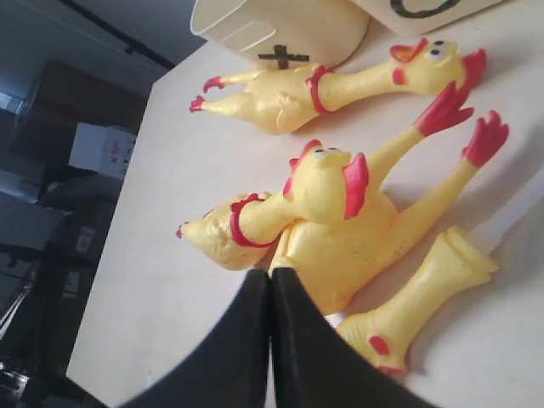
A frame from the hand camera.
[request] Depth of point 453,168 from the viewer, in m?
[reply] I'd say 0.338 m.
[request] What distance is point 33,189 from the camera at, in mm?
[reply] Somewhere near 2198 mm.
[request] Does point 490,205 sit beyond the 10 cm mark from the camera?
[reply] Yep
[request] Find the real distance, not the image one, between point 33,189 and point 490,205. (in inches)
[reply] Somewhere around 92.5 in.
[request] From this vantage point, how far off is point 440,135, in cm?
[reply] Its depth is about 35.8 cm.
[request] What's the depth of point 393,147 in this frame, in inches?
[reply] 11.7 in, roughly.
